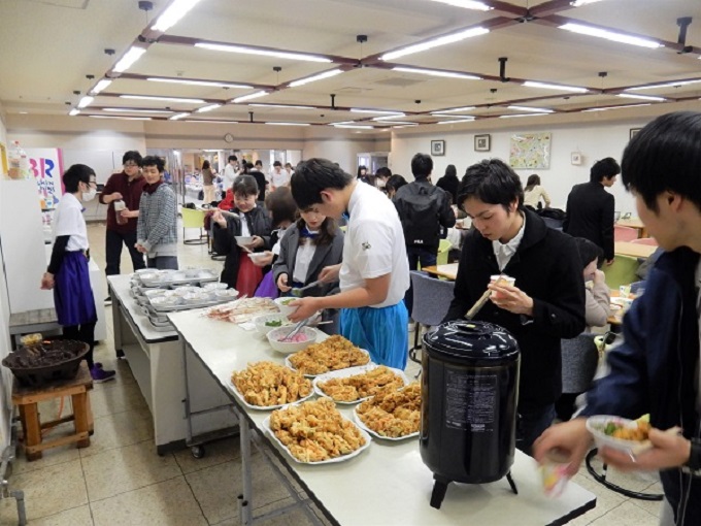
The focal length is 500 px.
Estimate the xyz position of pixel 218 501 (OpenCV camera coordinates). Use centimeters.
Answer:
(-65, 116, 243)

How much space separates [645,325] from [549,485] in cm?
39

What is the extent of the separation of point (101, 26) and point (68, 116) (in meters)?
10.0

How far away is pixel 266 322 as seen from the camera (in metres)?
2.28

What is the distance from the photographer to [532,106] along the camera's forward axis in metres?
11.2

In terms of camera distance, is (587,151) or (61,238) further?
(587,151)

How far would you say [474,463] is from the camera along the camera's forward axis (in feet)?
3.49

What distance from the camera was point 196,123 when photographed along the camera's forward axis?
15578mm

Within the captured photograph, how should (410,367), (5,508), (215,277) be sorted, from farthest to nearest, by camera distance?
1. (410,367)
2. (215,277)
3. (5,508)

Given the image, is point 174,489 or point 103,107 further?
point 103,107

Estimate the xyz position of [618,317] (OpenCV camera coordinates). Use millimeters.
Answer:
(1591, 322, 2957)

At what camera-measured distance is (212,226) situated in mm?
3779

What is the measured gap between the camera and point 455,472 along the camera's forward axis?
1.08 metres

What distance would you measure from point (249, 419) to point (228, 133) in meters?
15.8

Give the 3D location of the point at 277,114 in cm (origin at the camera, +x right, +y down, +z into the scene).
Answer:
(-204, -415, 1394)

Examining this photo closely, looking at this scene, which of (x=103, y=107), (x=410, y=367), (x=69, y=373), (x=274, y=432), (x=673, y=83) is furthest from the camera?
(x=103, y=107)

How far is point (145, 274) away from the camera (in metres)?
3.48

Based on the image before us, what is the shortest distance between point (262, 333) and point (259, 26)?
413 centimetres

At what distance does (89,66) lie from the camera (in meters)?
7.04

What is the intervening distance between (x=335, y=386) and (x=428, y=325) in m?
2.30

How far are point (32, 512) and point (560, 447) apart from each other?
97.8 inches

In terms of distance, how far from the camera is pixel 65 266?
3510 millimetres

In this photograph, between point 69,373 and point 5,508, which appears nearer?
point 5,508
